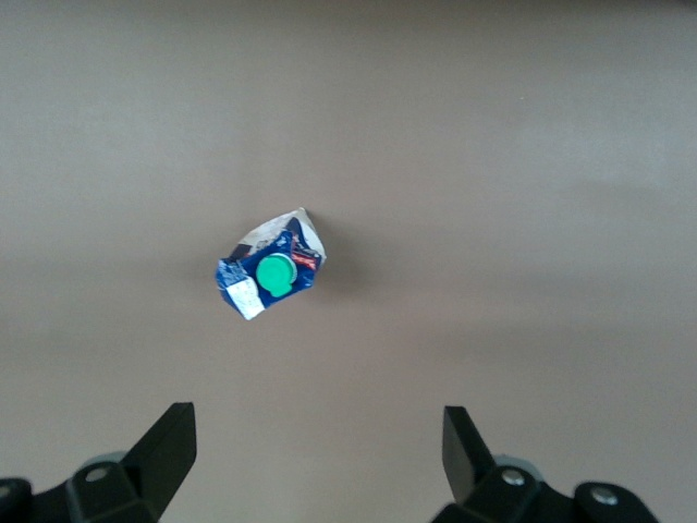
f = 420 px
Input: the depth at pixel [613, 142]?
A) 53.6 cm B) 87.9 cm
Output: A) 53.6 cm
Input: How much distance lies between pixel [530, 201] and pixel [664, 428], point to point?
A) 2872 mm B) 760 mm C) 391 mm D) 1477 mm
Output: C) 391 mm
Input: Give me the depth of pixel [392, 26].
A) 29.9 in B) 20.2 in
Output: B) 20.2 in
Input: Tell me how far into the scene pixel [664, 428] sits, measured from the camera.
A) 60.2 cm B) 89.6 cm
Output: A) 60.2 cm
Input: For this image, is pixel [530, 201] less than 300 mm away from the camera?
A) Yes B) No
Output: B) No
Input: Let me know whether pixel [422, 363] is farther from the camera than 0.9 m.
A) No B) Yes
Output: A) No
